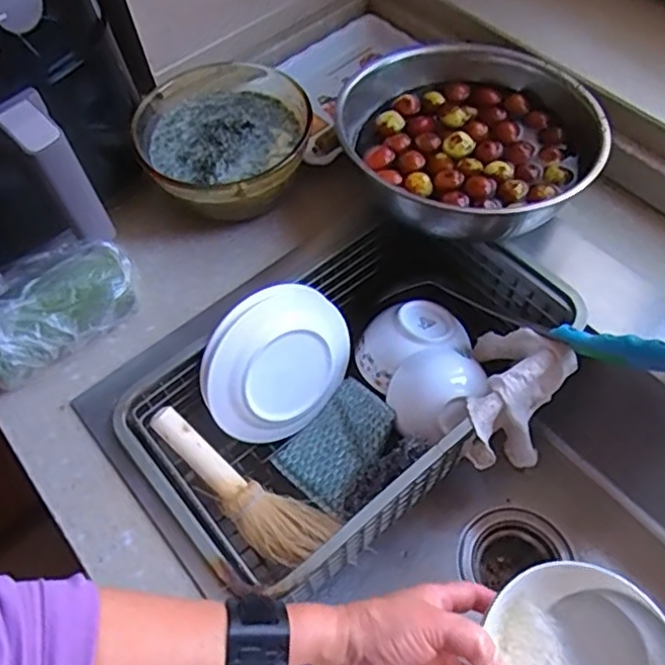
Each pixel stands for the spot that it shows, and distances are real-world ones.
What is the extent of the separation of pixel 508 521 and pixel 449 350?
207 millimetres

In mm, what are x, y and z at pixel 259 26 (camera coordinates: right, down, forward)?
(-79, -331, 702)

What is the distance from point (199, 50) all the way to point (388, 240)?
284 millimetres

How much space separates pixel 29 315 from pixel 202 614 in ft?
0.959

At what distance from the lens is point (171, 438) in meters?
0.571

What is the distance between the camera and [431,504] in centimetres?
67.3

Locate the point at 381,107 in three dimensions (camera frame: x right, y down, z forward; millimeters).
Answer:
(50, -229, 660)

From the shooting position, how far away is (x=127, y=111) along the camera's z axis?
0.622 m

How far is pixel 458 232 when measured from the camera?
56.6 cm

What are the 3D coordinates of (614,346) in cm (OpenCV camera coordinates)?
(21.4, 1.0, 48.9)

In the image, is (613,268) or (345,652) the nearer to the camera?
(345,652)

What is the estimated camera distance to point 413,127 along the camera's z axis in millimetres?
638

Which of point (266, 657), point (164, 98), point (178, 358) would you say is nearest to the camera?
point (266, 657)

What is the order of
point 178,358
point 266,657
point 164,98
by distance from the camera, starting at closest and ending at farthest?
point 266,657 < point 178,358 < point 164,98

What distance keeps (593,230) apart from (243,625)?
0.467 metres

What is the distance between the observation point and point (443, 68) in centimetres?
66.5

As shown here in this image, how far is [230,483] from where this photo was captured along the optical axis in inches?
22.55

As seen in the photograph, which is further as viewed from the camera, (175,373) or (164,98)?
(164,98)

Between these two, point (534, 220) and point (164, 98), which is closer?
point (534, 220)

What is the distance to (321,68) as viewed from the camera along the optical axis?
0.757m

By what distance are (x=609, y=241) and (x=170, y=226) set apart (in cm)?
43.2

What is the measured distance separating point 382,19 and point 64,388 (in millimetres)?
546

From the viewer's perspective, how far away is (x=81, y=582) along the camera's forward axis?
358 mm
